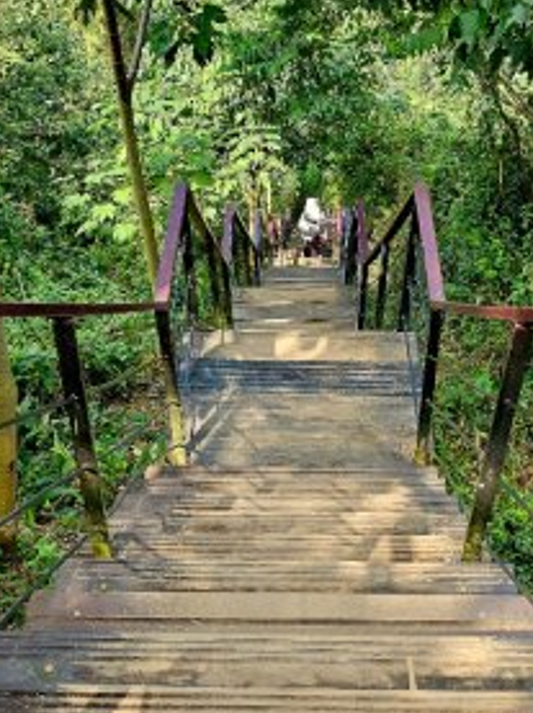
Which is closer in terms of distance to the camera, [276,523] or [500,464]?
[500,464]

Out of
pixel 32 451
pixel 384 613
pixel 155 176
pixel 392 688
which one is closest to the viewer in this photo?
pixel 392 688

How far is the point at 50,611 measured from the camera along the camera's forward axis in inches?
99.9

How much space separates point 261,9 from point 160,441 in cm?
646

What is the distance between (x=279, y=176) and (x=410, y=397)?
7942mm

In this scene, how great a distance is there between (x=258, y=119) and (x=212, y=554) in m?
7.19

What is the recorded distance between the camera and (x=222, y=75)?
28.1 feet

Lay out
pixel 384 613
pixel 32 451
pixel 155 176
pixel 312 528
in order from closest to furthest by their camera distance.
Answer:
pixel 384 613 → pixel 312 528 → pixel 32 451 → pixel 155 176

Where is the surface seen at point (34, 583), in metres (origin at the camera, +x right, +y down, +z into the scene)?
(-0.80, 0.77, 3.00)

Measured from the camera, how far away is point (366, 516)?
330 centimetres

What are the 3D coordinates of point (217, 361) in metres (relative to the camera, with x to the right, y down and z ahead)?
(-0.33, 0.02, 5.80)

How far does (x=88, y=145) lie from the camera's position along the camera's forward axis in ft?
31.6

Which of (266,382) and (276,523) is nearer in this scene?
(276,523)

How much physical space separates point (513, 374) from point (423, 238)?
2.01 metres

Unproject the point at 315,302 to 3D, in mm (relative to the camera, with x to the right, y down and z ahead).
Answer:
(540, -610, 8974)

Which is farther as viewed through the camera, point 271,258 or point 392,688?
point 271,258

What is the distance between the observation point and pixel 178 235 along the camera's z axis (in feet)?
13.6

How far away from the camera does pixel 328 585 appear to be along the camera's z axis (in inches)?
106

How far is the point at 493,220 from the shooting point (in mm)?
7885

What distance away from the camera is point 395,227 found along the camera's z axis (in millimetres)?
5416

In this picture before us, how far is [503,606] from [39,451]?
3.29m

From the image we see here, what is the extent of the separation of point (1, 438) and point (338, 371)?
2634mm

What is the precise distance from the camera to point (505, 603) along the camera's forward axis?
244 cm
